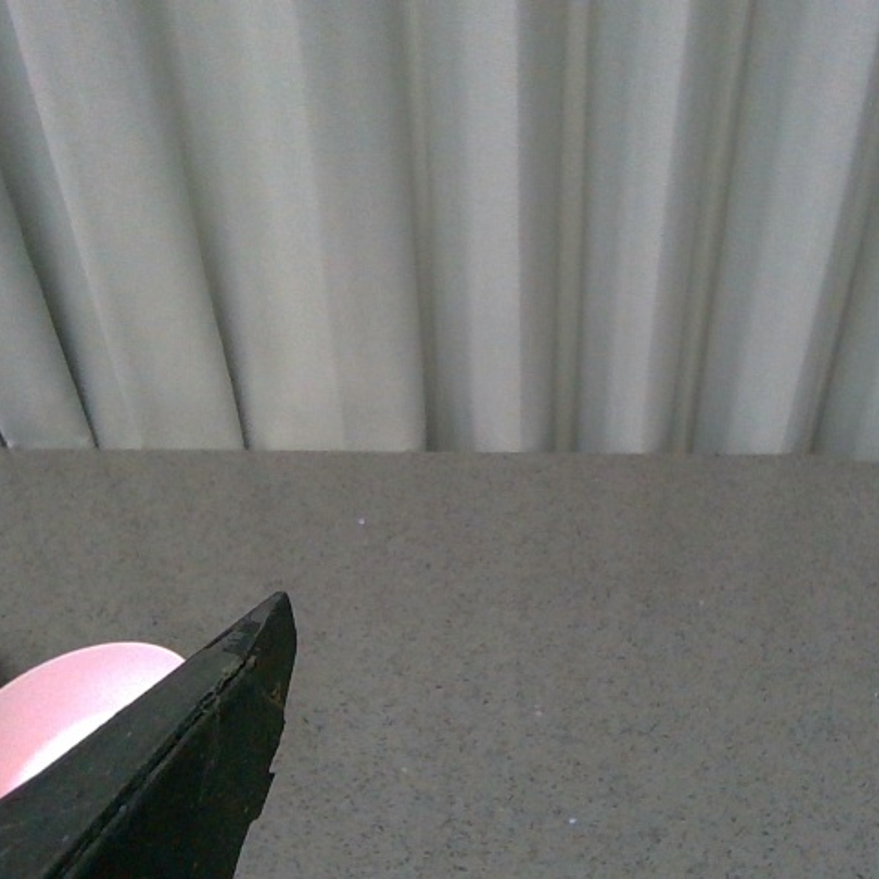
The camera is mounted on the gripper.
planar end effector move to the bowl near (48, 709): left: 274 mm and down: 262 mm
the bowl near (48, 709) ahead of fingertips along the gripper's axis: 202 mm
